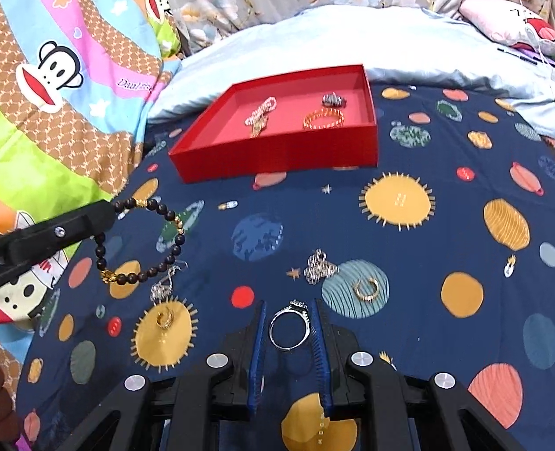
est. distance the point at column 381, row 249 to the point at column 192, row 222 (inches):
7.7
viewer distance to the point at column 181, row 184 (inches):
13.8
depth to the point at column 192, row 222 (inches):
11.3
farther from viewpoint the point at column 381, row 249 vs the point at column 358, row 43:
point at column 358, row 43
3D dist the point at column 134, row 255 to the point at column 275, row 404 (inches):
8.9
